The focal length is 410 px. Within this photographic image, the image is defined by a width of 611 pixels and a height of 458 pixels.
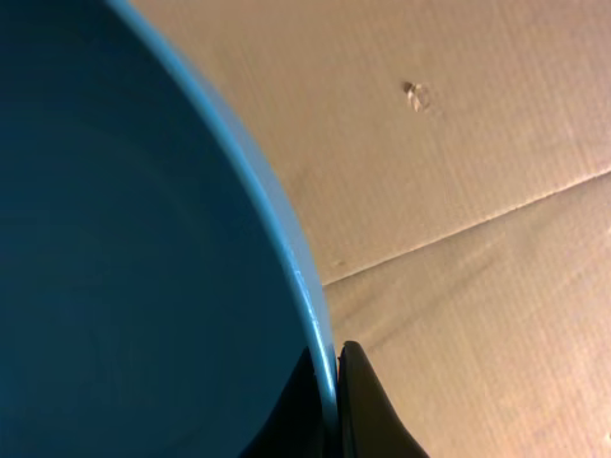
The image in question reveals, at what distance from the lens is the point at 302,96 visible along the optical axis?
313 millimetres

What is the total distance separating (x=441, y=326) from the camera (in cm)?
32.5

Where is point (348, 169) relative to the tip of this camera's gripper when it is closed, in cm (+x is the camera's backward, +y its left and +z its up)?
(-22.1, -3.0, 8.0)

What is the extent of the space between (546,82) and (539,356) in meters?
0.209

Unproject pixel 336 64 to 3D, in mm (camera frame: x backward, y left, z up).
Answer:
(-306, -23, 123)

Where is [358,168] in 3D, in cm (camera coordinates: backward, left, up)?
(-31.5, -4.1, 4.6)

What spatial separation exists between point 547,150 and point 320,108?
17.0 cm

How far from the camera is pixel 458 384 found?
331mm

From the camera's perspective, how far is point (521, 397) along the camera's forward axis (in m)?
0.325

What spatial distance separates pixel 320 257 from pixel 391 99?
0.434ft

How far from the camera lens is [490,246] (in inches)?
12.20

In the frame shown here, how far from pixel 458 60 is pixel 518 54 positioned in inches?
1.64

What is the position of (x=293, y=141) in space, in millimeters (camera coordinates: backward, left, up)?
(-319, 9, 67)

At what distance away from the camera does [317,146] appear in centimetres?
31.7

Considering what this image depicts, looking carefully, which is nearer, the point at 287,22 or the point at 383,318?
the point at 287,22

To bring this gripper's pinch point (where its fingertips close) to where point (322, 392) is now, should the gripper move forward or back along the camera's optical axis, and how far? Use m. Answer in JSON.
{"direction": "back", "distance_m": 0.025}

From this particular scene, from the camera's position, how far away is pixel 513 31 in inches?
11.23

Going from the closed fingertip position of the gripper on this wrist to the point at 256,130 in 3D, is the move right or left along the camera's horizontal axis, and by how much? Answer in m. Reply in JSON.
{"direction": "left", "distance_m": 0.041}

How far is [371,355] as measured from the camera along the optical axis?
0.338 m

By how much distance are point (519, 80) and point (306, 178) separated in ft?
0.560

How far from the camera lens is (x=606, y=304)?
0.305 m

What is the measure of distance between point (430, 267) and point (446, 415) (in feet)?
0.415

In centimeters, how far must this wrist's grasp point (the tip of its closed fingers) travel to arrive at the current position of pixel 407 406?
28.3

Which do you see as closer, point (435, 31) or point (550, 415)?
point (435, 31)
